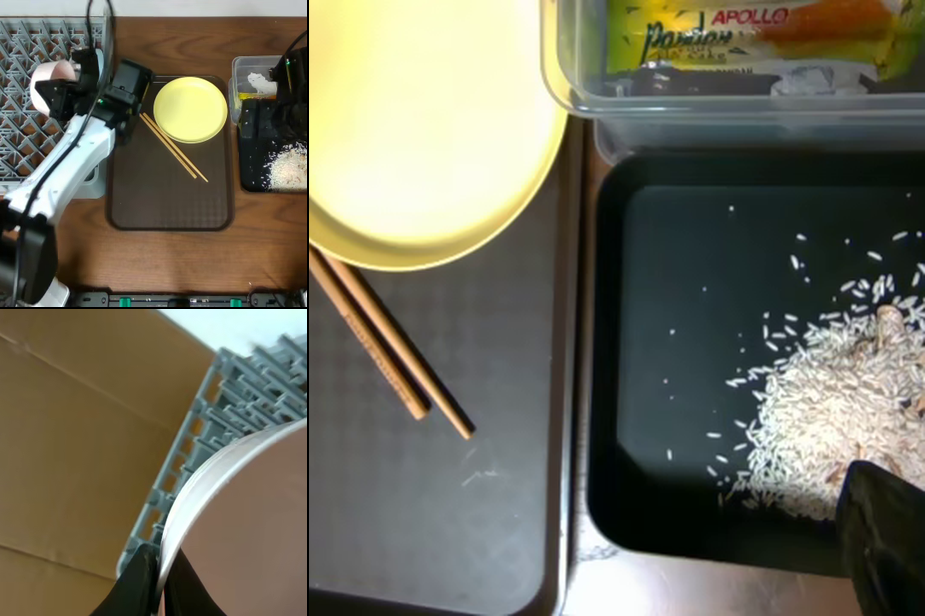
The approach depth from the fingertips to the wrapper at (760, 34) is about 0.209m.
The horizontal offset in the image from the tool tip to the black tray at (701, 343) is 0.073m right.
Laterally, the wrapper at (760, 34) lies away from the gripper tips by 0.091m right.
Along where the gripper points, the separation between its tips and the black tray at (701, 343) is 0.182m.
